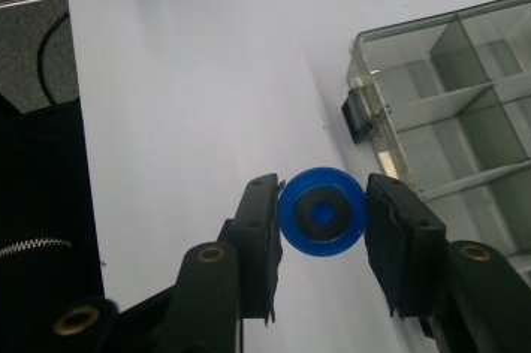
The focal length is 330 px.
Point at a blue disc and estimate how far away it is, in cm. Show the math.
Location: (313, 178)
Edges: (322, 168), (322, 256)
Apparent span = 256 - 168 = 88 px
Real span ~ 2.4 cm
Distance = focal length * real span / apparent span = 330 * 2.4 / 88 = 9.0 cm
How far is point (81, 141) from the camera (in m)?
0.308
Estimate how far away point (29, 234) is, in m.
0.213
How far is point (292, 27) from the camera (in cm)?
23.3
